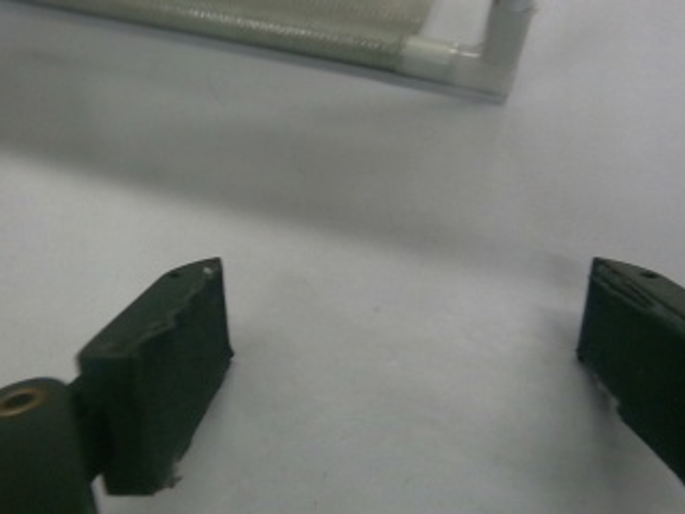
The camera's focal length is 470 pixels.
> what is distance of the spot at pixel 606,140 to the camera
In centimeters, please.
About 13.2 centimeters
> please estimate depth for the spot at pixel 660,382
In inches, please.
About 2.6 inches
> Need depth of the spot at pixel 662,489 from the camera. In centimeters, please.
About 8.9 centimeters
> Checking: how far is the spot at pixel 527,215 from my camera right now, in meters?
About 0.121 meters
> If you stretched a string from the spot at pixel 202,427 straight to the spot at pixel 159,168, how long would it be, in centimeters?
About 7.4 centimeters
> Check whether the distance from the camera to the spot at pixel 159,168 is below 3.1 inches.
No
